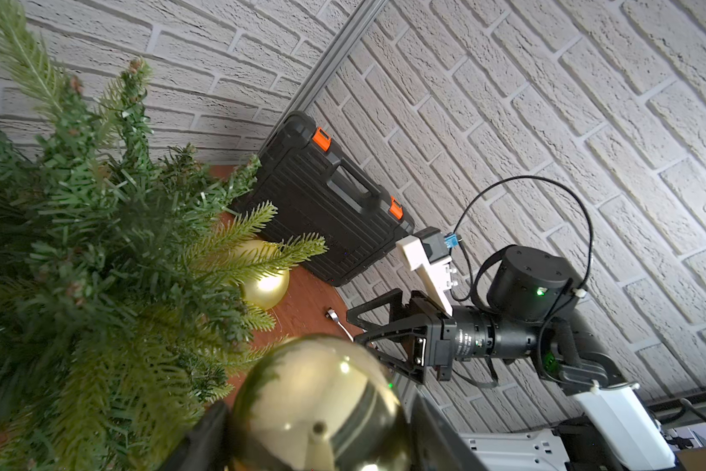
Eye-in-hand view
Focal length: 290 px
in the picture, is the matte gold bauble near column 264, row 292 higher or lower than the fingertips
Higher.
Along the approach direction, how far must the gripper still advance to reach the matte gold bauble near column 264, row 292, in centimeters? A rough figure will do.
12 centimetres.
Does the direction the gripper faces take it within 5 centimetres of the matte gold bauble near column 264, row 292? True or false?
False.
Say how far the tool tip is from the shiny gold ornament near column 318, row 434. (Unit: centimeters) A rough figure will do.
2 centimetres.
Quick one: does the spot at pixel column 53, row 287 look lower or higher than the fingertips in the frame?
Higher.
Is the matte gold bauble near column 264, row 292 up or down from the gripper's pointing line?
Down.
